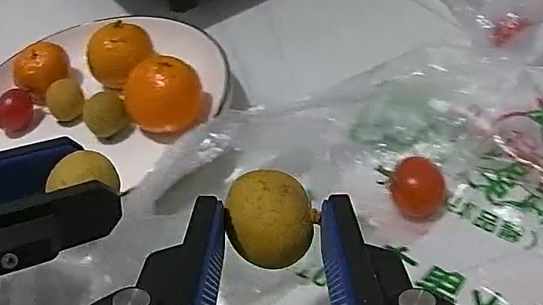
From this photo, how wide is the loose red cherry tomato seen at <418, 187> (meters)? 0.027 m
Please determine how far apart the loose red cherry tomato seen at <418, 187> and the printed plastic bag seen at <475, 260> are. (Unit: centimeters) 4.4 cm
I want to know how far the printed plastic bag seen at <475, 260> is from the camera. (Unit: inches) 7.7 in
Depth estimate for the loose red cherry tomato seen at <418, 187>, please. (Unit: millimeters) 208 mm
